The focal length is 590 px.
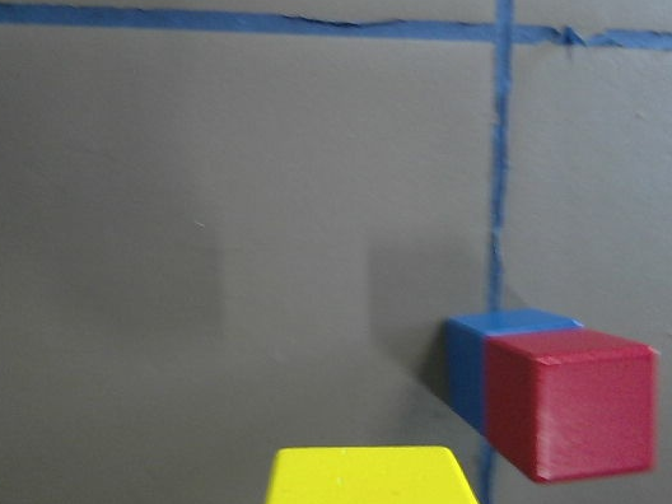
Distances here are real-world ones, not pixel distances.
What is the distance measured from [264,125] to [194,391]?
0.454 ft

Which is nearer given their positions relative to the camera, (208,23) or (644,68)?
(208,23)

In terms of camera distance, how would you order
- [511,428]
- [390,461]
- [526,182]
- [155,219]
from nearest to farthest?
[390,461], [511,428], [155,219], [526,182]

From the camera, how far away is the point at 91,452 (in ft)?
0.948

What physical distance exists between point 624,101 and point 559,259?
93mm

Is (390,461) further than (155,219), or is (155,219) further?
(155,219)

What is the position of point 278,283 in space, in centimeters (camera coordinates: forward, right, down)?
(30.1, -3.0, 1.6)

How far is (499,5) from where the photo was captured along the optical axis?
0.314 meters

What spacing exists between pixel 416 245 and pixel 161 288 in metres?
0.132

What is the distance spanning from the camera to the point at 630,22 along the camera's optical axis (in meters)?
0.326

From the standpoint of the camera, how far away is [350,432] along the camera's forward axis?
1.016 ft

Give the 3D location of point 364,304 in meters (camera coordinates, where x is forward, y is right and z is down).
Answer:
(0.308, 0.015, 0.028)

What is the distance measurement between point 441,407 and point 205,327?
13.2cm

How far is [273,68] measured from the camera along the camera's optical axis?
0.297 m

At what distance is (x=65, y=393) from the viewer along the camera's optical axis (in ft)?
0.938

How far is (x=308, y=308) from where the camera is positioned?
304 mm

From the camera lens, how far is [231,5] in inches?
11.51

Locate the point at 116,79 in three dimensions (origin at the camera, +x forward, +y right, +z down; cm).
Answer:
(28.5, -10.5, -8.3)

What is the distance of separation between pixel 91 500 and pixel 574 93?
32.8 centimetres

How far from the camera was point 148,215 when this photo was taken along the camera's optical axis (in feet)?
0.950

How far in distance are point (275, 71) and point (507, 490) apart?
0.255 metres

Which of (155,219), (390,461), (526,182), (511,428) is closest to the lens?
(390,461)

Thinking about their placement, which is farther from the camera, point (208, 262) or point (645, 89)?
point (645, 89)
